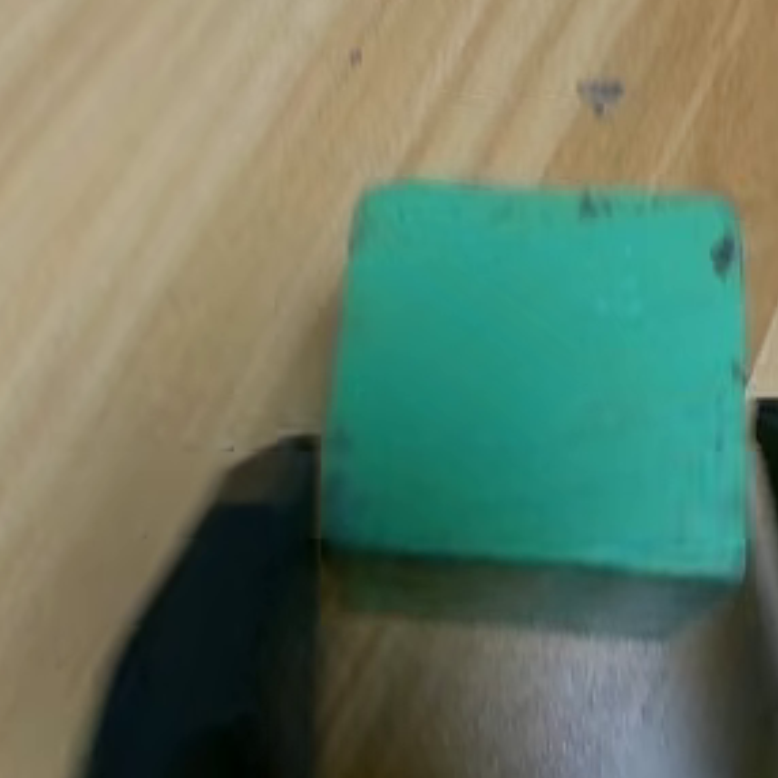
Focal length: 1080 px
Query: How wide is the green block at (x=537, y=406), so I know how far to open the claw (centimeters)?
Result: 4.3 cm
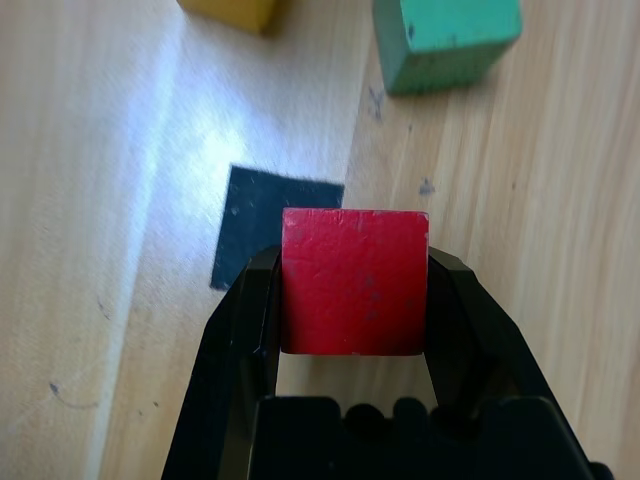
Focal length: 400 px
Query: How wide is the red block at (x=354, y=264), so I know how far to open the claw (centimeters)?
Result: 4.2 cm
